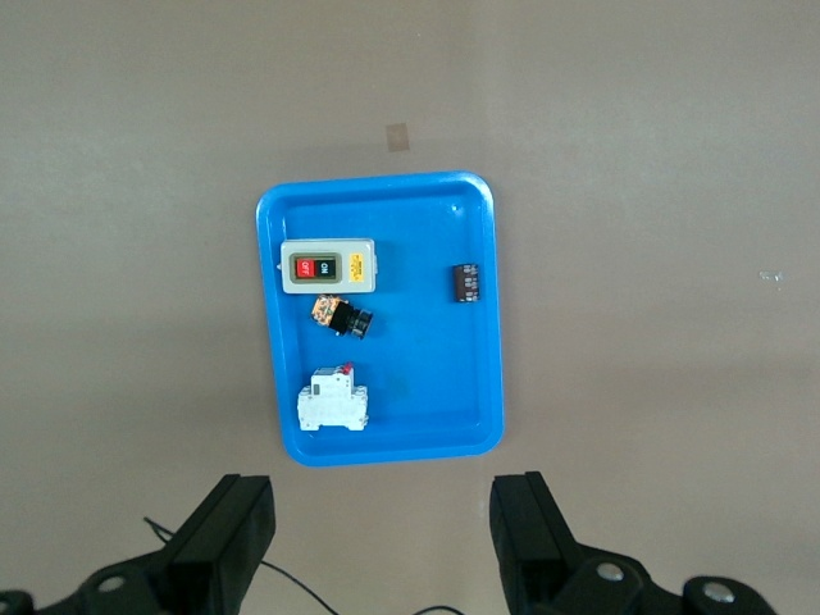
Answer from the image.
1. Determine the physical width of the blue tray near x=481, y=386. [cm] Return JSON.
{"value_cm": 26.9}
